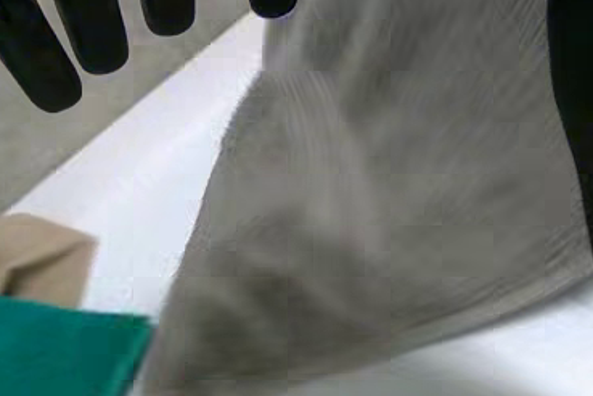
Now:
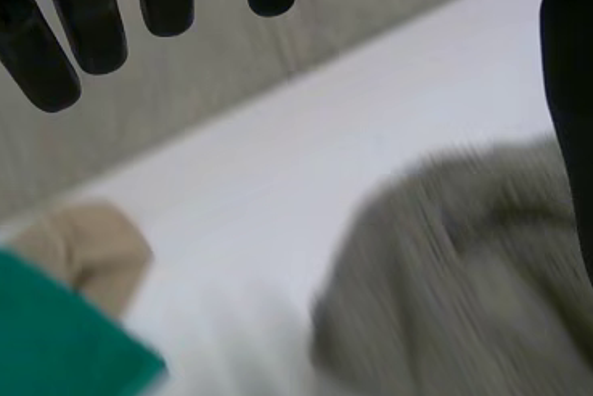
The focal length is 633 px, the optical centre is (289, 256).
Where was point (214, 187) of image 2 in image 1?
[145, 160]
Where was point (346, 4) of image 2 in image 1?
out of view
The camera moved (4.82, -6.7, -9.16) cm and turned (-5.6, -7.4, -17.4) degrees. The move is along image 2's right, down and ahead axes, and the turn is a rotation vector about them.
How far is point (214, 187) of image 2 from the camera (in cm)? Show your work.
Match in image 1: (145, 160)
Lens distortion: small
Without the rotation = (145, 160) rotated by (5.6, 7.4, 17.4) degrees = (270, 72)
Parallax in y = 72 - 187 = -115 px
Pixels from centre = 72 - 256 = -184 px
Depth = (focal length * move down - pixels from centre * move ahead) / parallax = (633 * (-6.7) - (-184) * (-9.16)) / (-115) = (-4241.1 - 1685.44) / (-115) = -5926.54 / (-115) = 51.5 cm
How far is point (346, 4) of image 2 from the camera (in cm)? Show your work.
Match in image 1: out of view, so can't triangulate
Estimated depth ~ 69.5 cm
